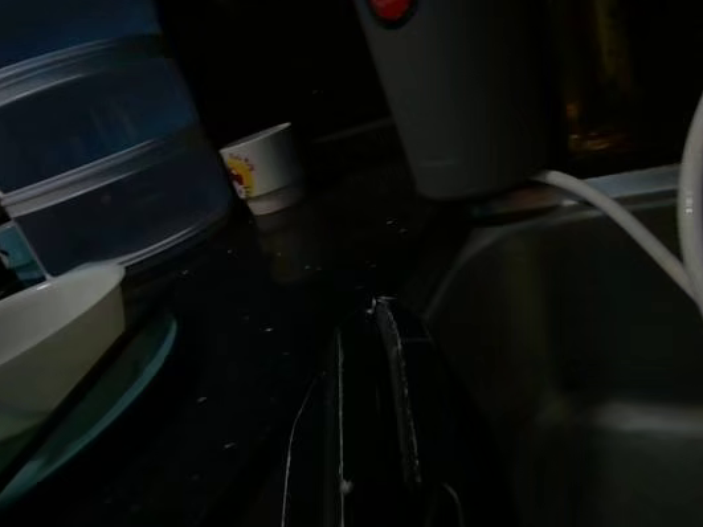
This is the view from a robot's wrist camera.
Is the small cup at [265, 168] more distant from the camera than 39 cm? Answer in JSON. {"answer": true}
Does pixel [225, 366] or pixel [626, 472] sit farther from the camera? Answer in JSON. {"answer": "pixel [626, 472]"}
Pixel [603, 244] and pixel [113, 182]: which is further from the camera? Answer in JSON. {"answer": "pixel [113, 182]"}
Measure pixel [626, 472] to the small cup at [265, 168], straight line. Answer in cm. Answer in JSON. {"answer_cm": 41.8}
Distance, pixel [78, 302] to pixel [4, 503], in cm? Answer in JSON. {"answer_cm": 17.3}
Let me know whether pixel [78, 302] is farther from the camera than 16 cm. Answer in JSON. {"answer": true}
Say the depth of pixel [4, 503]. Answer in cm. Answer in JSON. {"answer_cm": 20.4}
